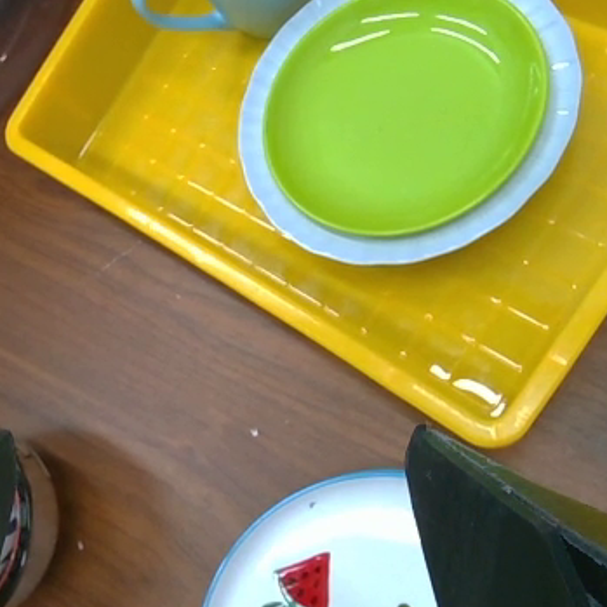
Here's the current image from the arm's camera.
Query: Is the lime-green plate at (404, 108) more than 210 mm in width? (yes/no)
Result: No.
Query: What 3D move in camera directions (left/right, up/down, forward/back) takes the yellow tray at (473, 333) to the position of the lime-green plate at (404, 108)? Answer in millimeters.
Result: 36 to the left / 124 up / 6 forward
